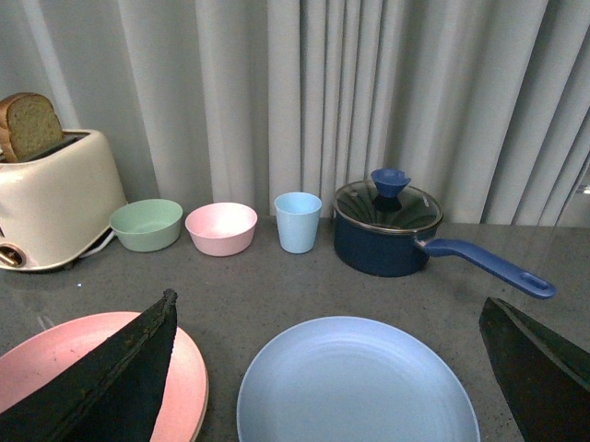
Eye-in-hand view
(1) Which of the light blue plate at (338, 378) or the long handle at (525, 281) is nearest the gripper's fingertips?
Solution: The light blue plate
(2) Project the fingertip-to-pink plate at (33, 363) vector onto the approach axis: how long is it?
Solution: 178 mm
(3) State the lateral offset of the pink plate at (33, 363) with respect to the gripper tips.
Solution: Left 280 mm
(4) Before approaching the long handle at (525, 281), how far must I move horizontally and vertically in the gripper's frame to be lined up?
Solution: Right 250 mm, down 189 mm
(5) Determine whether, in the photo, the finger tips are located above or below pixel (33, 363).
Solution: Above
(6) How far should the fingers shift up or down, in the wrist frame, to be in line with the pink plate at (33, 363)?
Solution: Down 243 mm
